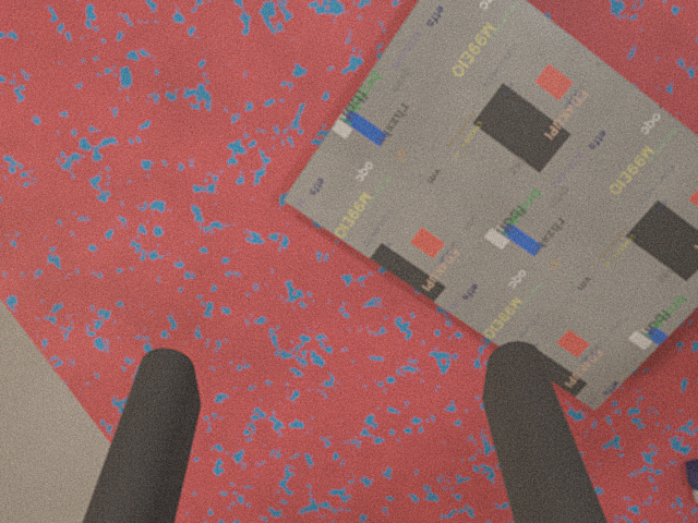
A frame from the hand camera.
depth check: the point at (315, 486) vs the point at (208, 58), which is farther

point at (315, 486)

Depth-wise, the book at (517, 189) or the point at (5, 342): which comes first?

book at (517, 189)

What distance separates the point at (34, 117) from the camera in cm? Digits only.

41.2

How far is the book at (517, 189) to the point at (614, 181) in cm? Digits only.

5.6

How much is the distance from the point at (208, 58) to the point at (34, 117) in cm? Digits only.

11.9

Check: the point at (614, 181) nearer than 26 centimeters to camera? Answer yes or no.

No.

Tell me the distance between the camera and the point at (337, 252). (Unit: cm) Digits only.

43.3

